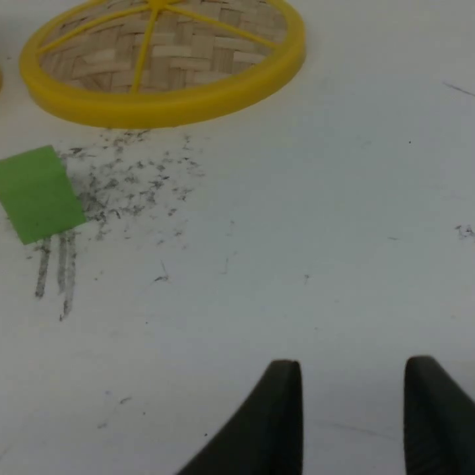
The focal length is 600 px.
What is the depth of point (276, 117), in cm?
41.8
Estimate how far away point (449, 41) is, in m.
0.498
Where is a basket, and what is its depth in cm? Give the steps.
Position in the image: (136, 63)
Edges: (20, 64), (301, 64)
Span in pixels = 301 − 20 = 281 px
True span ≈ 21.2 cm
Distance from the camera = focal length × true span ÷ span in pixels = 600 × 21.2 ÷ 281 = 45.3 cm
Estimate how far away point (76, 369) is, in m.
0.265
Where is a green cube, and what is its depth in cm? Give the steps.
Position in the image: (36, 195)
Edges: (18, 154), (54, 234)
Span in pixels = √((54 − 18)² + (234 − 154)²) = 88 px
True span ≈ 4.6 cm
Distance from the camera = focal length × true span ÷ span in pixels = 600 × 4.6 ÷ 88 = 31.4 cm
